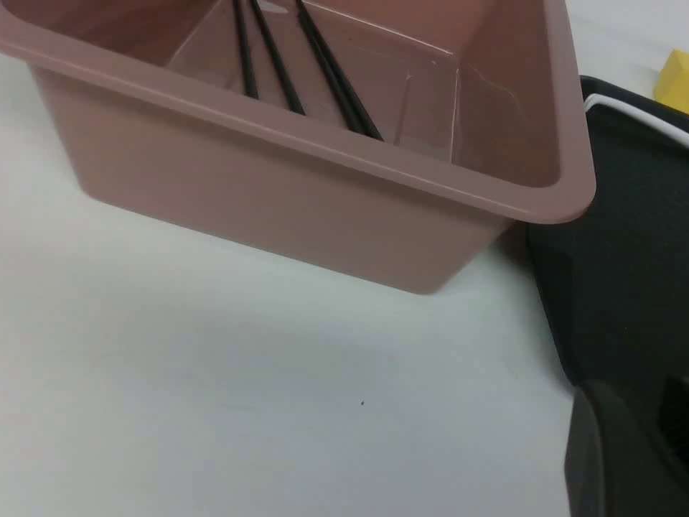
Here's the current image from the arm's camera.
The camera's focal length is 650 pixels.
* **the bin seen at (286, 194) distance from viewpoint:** 0.25m
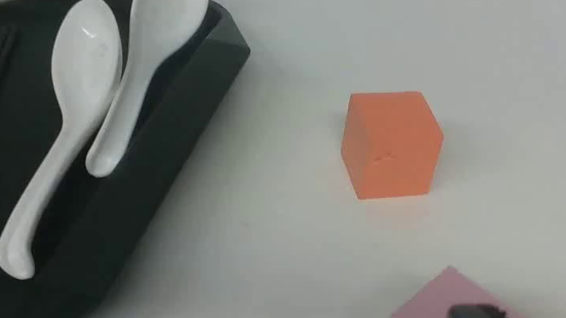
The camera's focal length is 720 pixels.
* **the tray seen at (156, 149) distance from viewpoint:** 0.32m
